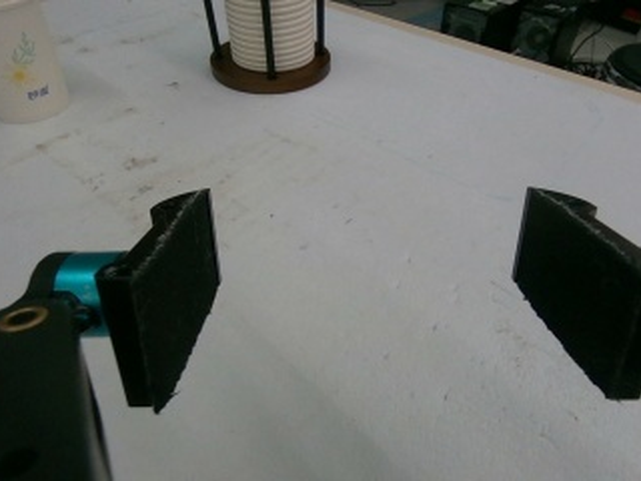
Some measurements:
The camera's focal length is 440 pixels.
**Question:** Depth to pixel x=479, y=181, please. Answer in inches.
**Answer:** 10.9 inches

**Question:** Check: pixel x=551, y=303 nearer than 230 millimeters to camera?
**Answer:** yes

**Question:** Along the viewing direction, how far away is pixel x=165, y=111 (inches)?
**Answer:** 13.3 inches

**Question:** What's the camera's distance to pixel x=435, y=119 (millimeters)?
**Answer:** 332 millimeters

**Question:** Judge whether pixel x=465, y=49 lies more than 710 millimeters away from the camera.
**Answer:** no

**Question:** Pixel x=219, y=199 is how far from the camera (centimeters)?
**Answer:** 26.3 centimeters

